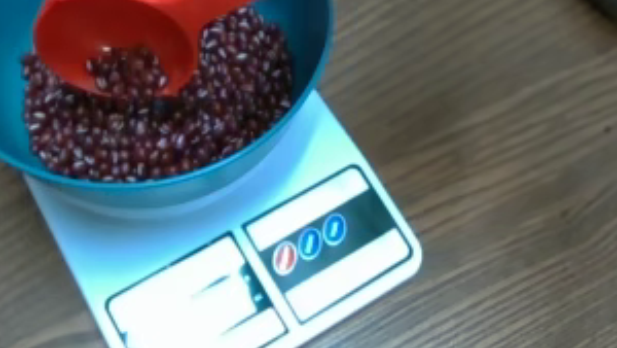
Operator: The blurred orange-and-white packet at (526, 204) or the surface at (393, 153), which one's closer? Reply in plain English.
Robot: I can't find the blurred orange-and-white packet in this picture.
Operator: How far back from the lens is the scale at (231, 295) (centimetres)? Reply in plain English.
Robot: It's 31.3 centimeters away.
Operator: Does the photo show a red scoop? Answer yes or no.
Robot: yes
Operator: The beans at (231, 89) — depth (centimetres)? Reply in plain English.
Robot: About 31.4 centimeters from the camera.
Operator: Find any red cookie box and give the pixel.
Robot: I don't see the red cookie box anywhere in the frame.
